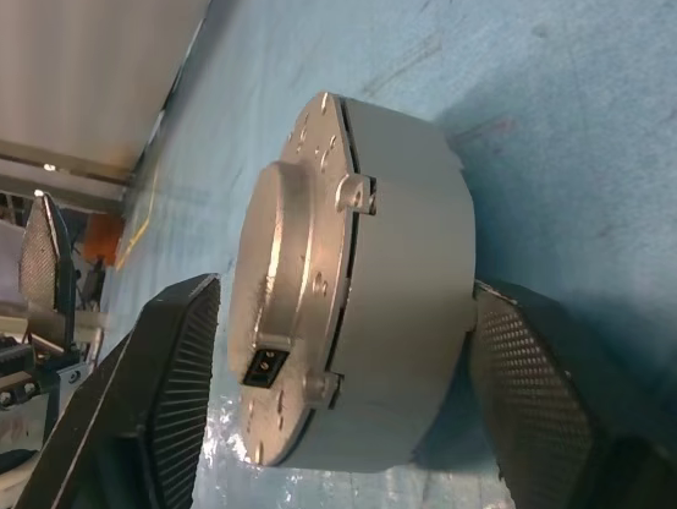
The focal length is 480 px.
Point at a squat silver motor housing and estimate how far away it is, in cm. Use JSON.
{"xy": [352, 313], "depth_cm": 9.1}
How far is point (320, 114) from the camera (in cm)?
12.4
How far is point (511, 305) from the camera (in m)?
0.081
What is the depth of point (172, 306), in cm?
8.2
